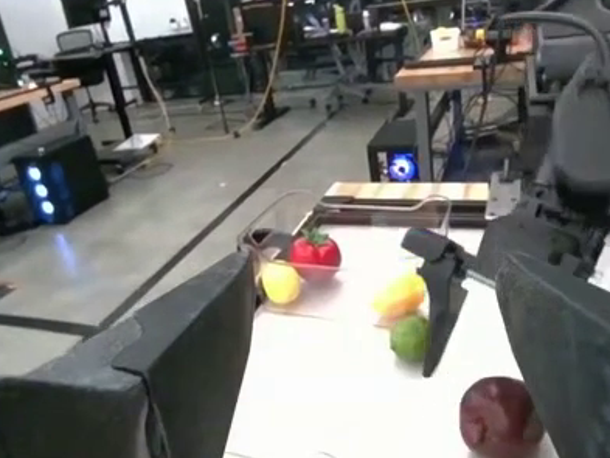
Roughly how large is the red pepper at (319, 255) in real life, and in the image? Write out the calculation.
Real span ≈ 7.0 cm
Opposite edges: (291, 255), (340, 255)
Span in the image = 340 - 291 = 49 px
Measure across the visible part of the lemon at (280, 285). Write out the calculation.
Real span ≈ 5.3 cm
Opposite edges: (280, 263), (280, 303)
Span in the image = 303 - 263 = 40 px
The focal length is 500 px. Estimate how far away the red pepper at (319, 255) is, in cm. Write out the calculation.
Distance from the camera = focal length · real span / span in the image = 500 · 7.0 / 49 = 71.4 cm
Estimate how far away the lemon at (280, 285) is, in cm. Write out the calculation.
Distance from the camera = focal length · real span / span in the image = 500 · 5.3 / 40 = 66.2 cm
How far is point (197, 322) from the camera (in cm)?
7.3
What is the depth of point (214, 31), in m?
4.752
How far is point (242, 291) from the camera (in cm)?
9.4
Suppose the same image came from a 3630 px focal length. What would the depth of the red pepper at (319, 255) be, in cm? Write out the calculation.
Distance from the camera = focal length · real span / span in the image = 3630 · 7.0 / 49 = 518.6 cm
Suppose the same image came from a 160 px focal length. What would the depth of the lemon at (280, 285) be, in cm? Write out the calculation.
Distance from the camera = focal length · real span / span in the image = 160 · 5.3 / 40 = 21.2 cm
